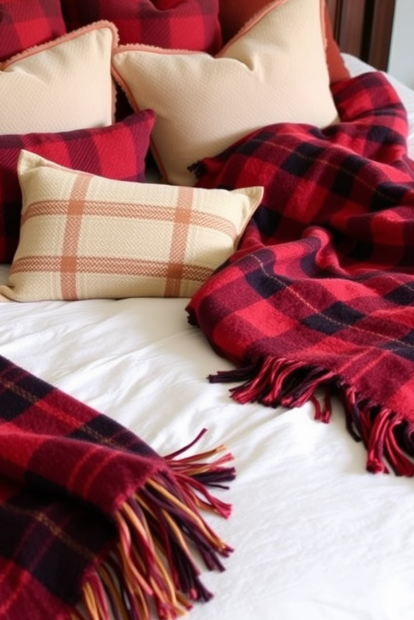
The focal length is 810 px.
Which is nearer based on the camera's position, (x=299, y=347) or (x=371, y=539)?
(x=371, y=539)

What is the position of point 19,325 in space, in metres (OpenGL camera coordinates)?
(-0.29, -0.02, -1.22)

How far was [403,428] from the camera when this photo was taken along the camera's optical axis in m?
0.96

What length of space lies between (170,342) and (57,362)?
0.16 meters

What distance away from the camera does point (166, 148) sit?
1624mm

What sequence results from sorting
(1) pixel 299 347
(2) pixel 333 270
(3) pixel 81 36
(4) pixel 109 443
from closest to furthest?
(4) pixel 109 443
(1) pixel 299 347
(2) pixel 333 270
(3) pixel 81 36

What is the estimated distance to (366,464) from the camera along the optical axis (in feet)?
3.04

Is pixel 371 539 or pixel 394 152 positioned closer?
pixel 371 539

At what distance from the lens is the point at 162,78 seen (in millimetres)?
1570

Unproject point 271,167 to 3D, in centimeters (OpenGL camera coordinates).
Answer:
(12, 26, -149)

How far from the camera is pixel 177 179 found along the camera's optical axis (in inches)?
64.9

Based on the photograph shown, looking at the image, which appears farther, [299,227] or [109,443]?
[299,227]

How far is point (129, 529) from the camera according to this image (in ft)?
2.55

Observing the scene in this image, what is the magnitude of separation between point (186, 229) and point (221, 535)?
0.60m

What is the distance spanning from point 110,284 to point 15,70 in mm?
476

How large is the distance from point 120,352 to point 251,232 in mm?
377

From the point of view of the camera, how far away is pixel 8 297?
131 centimetres

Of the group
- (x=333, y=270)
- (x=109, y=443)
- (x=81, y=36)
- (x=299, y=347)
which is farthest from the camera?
(x=81, y=36)

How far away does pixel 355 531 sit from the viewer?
84 centimetres

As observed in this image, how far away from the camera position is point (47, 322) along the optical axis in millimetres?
1231

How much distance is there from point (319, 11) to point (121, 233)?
2.67ft

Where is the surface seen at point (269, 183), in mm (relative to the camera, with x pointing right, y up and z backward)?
(115, 231, -1473)

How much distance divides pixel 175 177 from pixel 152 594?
105 cm
